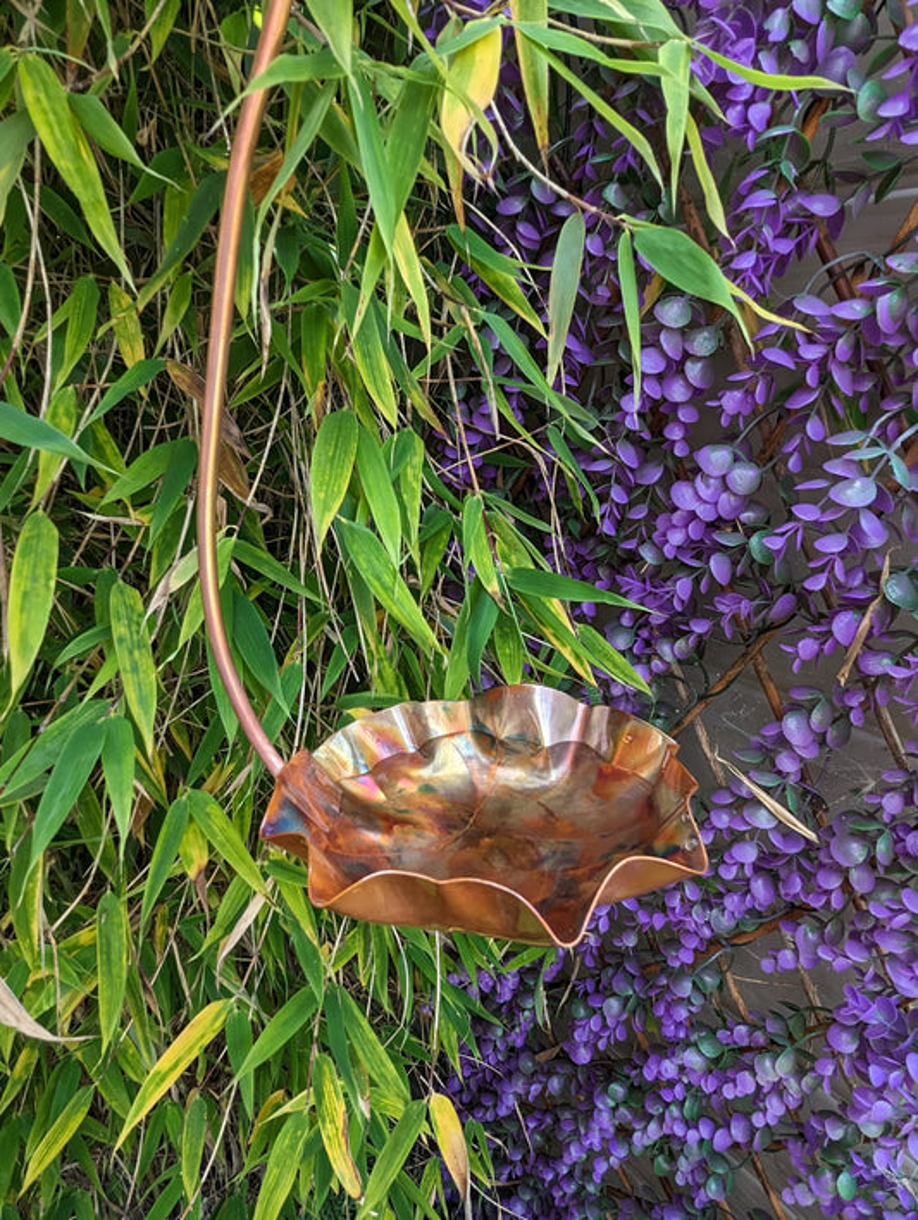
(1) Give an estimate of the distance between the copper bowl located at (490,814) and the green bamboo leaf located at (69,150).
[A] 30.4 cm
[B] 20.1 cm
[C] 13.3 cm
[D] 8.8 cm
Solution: [A]
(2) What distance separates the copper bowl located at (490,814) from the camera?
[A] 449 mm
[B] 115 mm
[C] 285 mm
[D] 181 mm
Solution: [A]
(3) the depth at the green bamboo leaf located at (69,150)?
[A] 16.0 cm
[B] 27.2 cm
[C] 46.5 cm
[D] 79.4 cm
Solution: [C]
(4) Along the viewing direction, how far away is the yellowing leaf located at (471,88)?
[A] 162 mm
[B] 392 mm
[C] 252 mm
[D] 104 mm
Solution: [B]
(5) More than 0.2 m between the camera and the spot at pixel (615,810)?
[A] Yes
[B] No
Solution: [A]
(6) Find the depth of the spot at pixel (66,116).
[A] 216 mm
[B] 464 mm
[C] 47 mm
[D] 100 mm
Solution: [B]
